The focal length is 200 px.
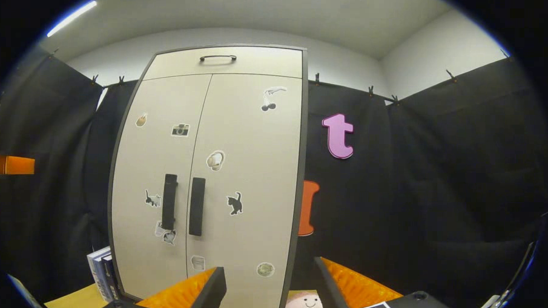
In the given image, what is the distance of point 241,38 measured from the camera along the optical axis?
1894 millimetres

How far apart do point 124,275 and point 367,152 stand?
1329mm

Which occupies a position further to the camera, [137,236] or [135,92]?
[135,92]

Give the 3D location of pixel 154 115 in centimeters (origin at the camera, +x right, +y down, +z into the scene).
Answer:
(-34.8, -14.2, 48.5)

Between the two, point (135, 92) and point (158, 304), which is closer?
point (158, 304)

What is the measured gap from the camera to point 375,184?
3.314ft

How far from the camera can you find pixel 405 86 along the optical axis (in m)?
1.626

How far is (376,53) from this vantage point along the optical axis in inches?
79.88

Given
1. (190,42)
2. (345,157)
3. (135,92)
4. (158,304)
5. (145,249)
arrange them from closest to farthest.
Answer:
1. (158,304)
2. (145,249)
3. (135,92)
4. (345,157)
5. (190,42)

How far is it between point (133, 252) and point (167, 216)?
20.7 centimetres

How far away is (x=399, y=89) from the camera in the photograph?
5.630 ft

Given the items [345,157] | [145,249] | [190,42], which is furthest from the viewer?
[190,42]

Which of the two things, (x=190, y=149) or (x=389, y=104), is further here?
(x=389, y=104)

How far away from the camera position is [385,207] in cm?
97.0

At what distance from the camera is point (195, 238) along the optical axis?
0.398 m

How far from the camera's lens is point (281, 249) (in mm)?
420

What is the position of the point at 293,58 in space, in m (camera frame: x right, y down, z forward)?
(0.072, -0.376, 0.594)

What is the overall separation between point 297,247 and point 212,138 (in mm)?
777

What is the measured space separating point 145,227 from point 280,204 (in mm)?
370

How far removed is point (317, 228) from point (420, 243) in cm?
61.8

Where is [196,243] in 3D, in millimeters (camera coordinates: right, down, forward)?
(-189, 242, 395)

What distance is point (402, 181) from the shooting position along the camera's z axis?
0.976 metres

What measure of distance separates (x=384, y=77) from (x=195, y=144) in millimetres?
2428
